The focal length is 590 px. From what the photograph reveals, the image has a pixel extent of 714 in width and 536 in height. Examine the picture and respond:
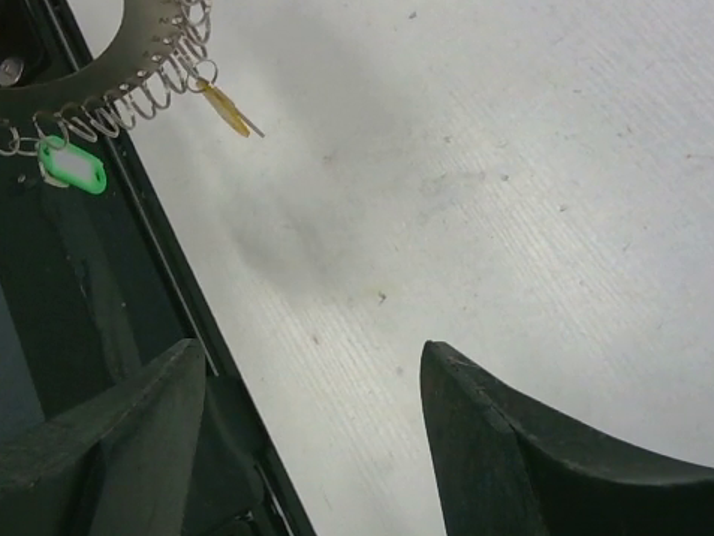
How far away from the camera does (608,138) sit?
34.1 centimetres

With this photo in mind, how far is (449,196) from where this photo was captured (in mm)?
362

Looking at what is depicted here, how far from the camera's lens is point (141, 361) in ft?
1.331

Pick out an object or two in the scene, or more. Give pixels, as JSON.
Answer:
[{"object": "green tag", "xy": [71, 165]}]

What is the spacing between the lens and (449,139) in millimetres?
369

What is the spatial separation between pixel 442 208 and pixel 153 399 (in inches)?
11.00

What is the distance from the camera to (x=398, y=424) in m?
0.342

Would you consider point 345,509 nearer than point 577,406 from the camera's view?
No

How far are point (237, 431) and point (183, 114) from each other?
0.778 feet

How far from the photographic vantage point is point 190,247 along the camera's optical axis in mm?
413

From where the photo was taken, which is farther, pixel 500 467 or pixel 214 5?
pixel 214 5

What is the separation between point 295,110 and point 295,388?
19.0 cm

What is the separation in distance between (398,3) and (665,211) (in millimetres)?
216

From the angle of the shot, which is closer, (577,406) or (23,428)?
(577,406)

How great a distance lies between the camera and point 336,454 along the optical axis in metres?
0.350

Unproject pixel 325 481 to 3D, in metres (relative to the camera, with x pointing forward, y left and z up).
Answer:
(0.349, 0.019, -0.127)

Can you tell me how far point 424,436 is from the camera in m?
0.337

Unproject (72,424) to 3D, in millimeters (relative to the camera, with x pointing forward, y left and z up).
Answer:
(88, 44, -24)
